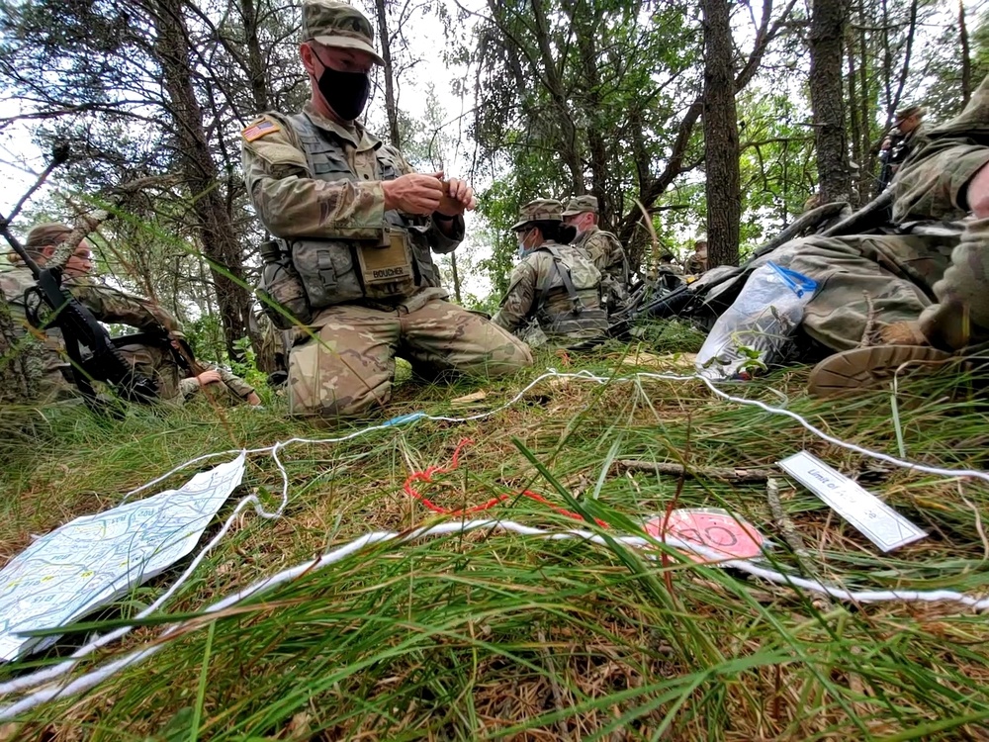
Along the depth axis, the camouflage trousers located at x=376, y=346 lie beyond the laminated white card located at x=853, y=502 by 0.637 m.
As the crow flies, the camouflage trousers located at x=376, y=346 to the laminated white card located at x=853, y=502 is 0.925 m.
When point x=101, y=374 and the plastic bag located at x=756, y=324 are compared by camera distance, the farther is point x=101, y=374.
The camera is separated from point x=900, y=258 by 0.931 m.
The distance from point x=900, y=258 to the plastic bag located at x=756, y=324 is 0.269 m.
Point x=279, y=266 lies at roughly 1.183 m from the camera.
